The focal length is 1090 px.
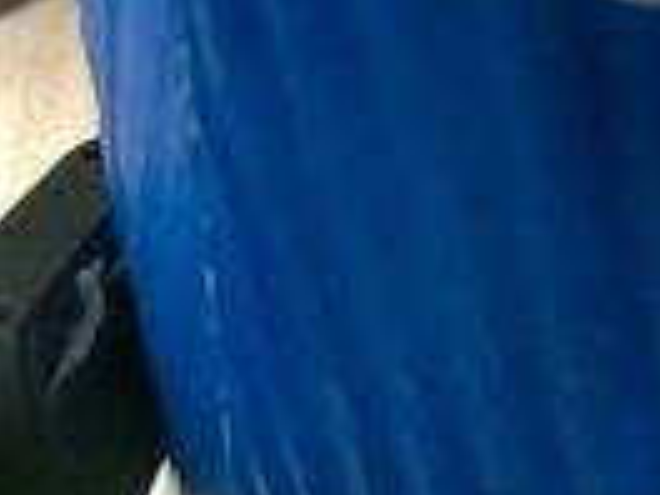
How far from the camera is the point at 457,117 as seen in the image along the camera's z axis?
47 millimetres

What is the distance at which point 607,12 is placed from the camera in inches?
1.69

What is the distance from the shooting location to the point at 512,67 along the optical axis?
0.045m

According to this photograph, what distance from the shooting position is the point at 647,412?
55 millimetres

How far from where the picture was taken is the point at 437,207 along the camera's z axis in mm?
51

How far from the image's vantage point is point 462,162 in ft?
0.160

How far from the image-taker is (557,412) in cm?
5.6

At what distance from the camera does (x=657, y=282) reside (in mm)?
50

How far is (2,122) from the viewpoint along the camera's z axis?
18.5 centimetres
